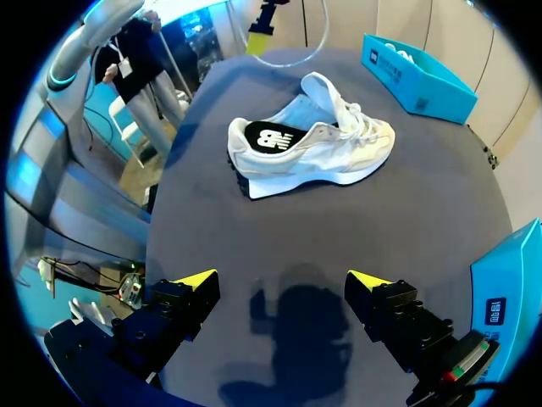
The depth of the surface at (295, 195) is 29 cm.
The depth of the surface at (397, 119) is 34 cm.
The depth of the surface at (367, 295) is 8 cm.
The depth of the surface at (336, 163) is 24 cm.
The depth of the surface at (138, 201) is 131 cm.
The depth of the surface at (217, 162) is 34 cm.
